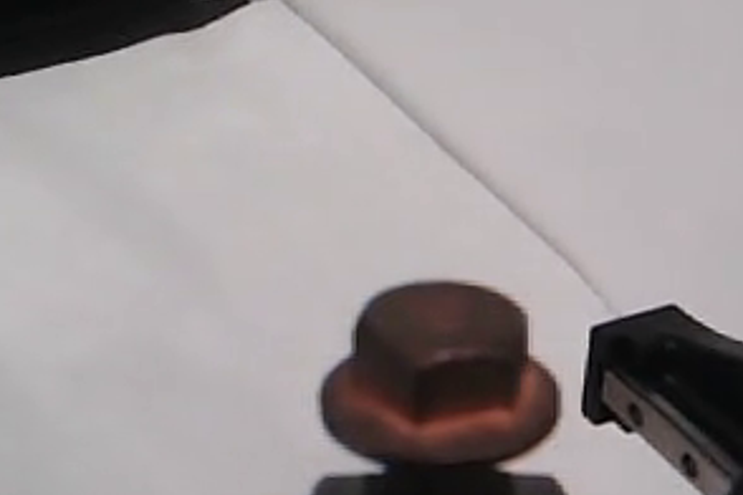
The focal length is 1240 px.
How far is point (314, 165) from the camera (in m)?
0.766
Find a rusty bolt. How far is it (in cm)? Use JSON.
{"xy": [438, 385], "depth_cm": 9.5}
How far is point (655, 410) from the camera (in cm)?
24.1
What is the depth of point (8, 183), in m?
0.623
